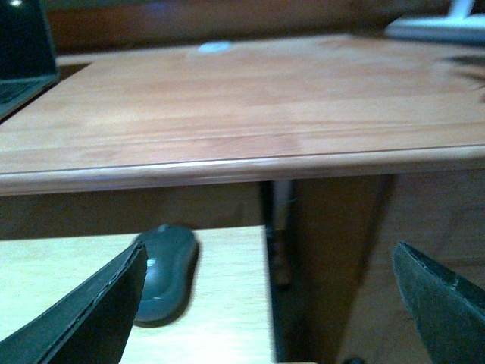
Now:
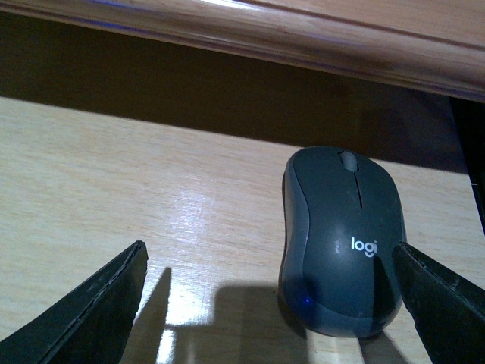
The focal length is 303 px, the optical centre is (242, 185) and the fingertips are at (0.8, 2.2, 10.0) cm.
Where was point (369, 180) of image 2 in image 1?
[168, 234]
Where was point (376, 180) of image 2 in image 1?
[173, 233]
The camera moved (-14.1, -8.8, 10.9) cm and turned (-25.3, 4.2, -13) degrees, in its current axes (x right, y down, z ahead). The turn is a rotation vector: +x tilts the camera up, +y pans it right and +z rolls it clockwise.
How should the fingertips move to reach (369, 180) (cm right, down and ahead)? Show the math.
Same point in image 1: (168, 234)
Lens distortion: small
Corrected for the turn = (168, 234) rotated by (25.3, -4.2, 13) degrees = (146, 76)
Parallax in x = 146 - 369 = -223 px
Pixels from centre = 146 - 242 = -96 px
Depth = (focal length * move right - pixels from centre * move ahead) / parallax = (303 * (-14.1) - (-96) * 10.9) / (-223) = (-4272.3 - (-1046.4)) / (-223) = -3225.9 / (-223) = 14.5 cm
Right of the camera = (x - centre x) * depth / focal length = (369 - 242) * 14.5 / 303 = 6.1 cm
Down from the camera = (y - centre y) * depth / focal length = (180 - 185) * 14.5 / 303 = -0.2 cm
Offset = (right, down, depth) - fingertips = (6.1, -0.2, 14.5) - (0.8, 2.2, 10.0) = (5.3, -2.4, 4.5) cm
Would the fingertips close on that exact spot? no
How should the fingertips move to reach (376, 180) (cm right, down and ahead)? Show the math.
Same point in image 1: (173, 233)
Lens distortion: small
Corrected for the turn = (173, 233) rotated by (25.3, -4.2, 13) degrees = (152, 76)
Parallax in x = 152 - 376 = -224 px
Pixels from centre = 152 - 242 = -90 px
Depth = (focal length * move right - pixels from centre * move ahead) / parallax = (303 * (-14.1) - (-90) * 10.9) / (-224) = (-4272.3 - (-981)) / (-224) = -3291.3 / (-224) = 14.7 cm
Right of the camera = (x - centre x) * depth / focal length = (376 - 242) * 14.7 / 303 = 6.5 cm
Down from the camera = (y - centre y) * depth / focal length = (180 - 185) * 14.7 / 303 = -0.2 cm
Offset = (right, down, depth) - fingertips = (6.5, -0.2, 14.7) - (0.8, 2.2, 10.0) = (5.7, -2.4, 4.7) cm
Would the fingertips close on that exact spot? no
